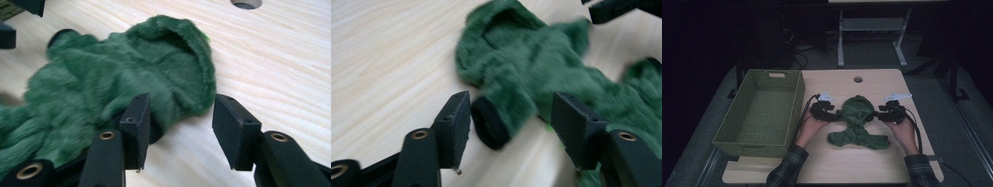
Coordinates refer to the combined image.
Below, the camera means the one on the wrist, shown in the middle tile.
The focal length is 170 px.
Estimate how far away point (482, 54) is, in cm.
19.6
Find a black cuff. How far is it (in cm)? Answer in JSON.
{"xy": [488, 123], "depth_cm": 12.9}
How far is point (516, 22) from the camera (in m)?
0.234
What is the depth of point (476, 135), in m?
0.161
